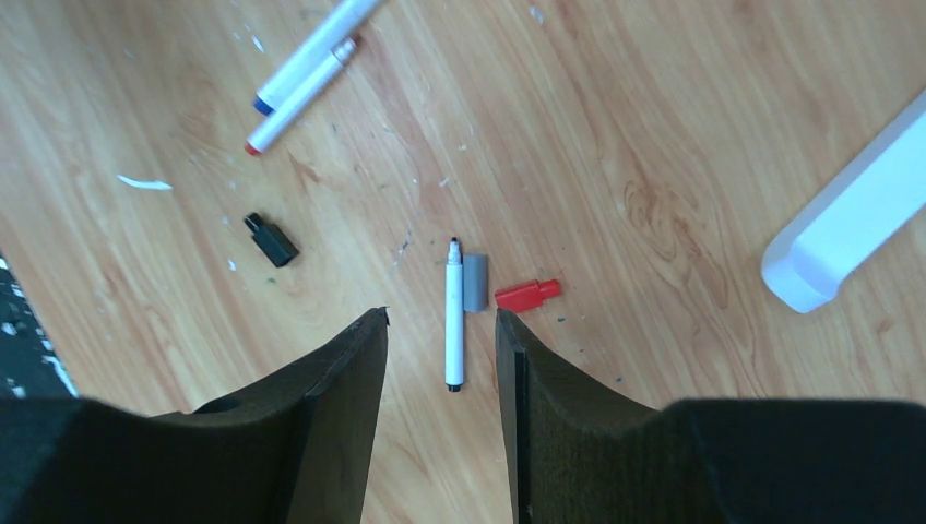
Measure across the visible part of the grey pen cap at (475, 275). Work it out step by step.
Physical size ≈ 3.1 cm
Edge pixels: (475, 253), (475, 311)
Size in pixels = 311 − 253 = 58 px
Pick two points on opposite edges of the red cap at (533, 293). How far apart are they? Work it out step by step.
Physical size ≈ 3.3 cm
Edge pixels: (498, 305), (559, 286)
Size in pixels = √((559 − 498)² + (305 − 286)²) = 64 px
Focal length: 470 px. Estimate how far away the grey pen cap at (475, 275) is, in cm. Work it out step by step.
Depth = focal length × physical size / size in pixels = 470 × 3.1 / 58 = 25.1 cm
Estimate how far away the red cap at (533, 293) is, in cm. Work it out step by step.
Depth = focal length × physical size / size in pixels = 470 × 3.3 / 64 = 24.2 cm
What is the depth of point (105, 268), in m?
0.28
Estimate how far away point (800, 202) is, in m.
0.23
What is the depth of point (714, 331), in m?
0.25
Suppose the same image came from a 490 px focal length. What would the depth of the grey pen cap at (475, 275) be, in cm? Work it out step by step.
Depth = focal length × physical size / size in pixels = 490 × 3.1 / 58 = 26.2 cm
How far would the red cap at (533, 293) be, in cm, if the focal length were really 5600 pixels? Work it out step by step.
Depth = focal length × physical size / size in pixels = 5600 × 3.3 / 64 = 288.8 cm
